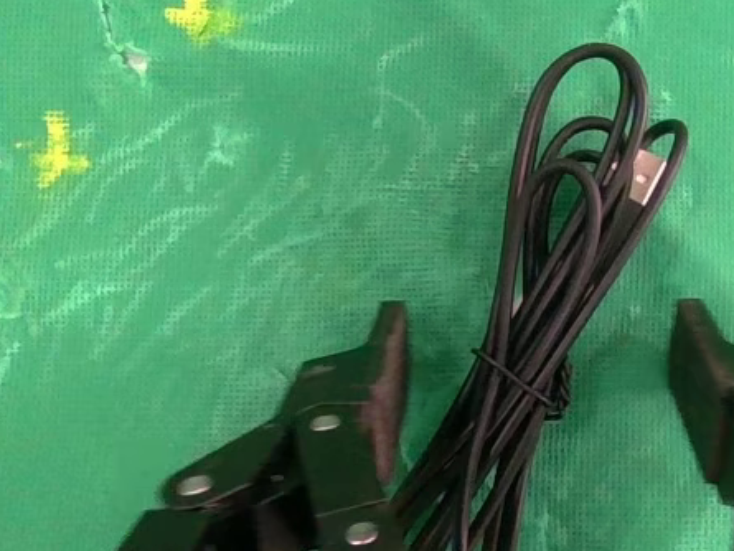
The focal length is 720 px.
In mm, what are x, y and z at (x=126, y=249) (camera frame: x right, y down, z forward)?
(-52, -5, 173)

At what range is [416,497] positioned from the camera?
0.501ft

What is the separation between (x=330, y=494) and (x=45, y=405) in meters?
0.097

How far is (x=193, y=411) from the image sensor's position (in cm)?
16.8

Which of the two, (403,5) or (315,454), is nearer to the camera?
(315,454)

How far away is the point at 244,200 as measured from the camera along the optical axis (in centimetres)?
17.1

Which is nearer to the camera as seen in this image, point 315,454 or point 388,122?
point 315,454

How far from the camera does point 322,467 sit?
10.7 cm

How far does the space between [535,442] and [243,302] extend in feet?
0.237

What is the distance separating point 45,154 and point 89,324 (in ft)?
0.129

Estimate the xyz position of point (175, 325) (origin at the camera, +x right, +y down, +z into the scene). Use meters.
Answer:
(-0.042, 0.012, 0.171)

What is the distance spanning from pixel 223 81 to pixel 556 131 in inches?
3.01

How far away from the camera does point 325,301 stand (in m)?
0.167

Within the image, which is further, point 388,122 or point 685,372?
point 388,122

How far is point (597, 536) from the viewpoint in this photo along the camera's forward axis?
5.96 inches

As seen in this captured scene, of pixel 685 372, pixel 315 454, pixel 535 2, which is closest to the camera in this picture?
pixel 315 454

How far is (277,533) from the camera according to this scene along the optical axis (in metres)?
0.113

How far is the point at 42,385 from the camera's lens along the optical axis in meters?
0.173

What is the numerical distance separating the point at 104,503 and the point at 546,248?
113mm

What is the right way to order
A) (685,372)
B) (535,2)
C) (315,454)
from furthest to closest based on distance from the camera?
(535,2) → (685,372) → (315,454)

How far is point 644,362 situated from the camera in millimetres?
154

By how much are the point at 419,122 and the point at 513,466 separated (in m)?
0.080

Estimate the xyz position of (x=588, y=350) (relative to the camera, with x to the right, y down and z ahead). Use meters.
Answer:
(0.050, 0.017, 0.156)
